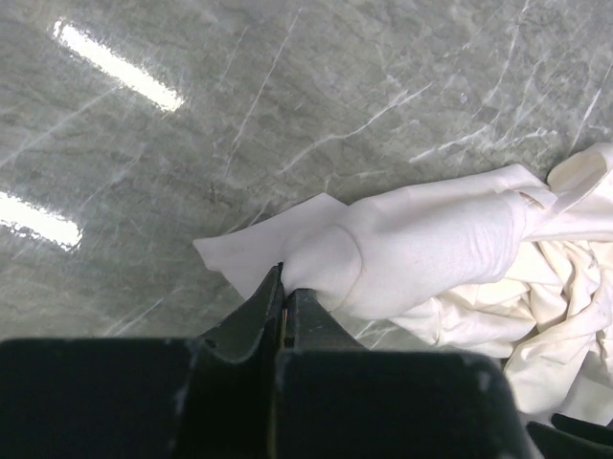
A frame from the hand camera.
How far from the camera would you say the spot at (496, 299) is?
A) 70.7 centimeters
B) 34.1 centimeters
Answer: B
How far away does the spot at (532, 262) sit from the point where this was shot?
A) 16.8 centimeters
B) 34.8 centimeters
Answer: B
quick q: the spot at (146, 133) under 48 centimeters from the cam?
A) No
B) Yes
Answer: B
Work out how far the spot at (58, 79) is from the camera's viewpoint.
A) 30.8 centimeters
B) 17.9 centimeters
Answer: B
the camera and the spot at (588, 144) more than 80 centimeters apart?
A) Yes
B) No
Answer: B
